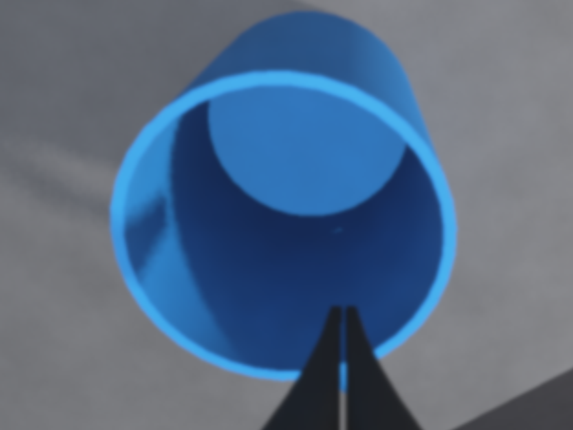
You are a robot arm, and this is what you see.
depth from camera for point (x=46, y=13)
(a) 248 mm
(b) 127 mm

a

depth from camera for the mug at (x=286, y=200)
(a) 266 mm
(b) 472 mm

a

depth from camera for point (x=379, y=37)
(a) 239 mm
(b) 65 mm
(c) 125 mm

a

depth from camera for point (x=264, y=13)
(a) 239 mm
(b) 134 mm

a

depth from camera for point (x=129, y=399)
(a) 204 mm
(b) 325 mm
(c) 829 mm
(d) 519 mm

b

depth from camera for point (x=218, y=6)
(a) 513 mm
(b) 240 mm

b

